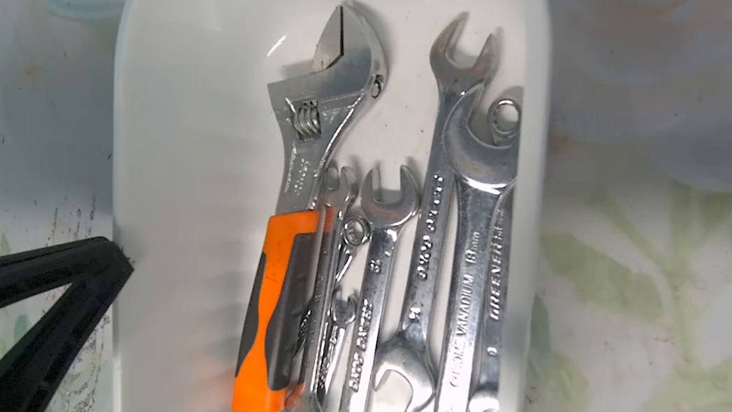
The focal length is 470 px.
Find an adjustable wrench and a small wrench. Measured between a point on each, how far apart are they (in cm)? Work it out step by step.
Adjustable wrench: pixel (321, 99), depth ≈ 21.3 cm
Small wrench: pixel (386, 216), depth ≈ 20.1 cm
Offset in the image plane ≈ 5.7 cm
Depth offset = 21.3 − 20.1 = 1.2 cm
Total distance = √(offset in the image plane² + depth offset²) = √(5.7² + 1.2²) = 5.8 cm
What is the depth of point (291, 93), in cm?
22.1
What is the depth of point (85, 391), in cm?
32.4
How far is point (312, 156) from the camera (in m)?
0.217
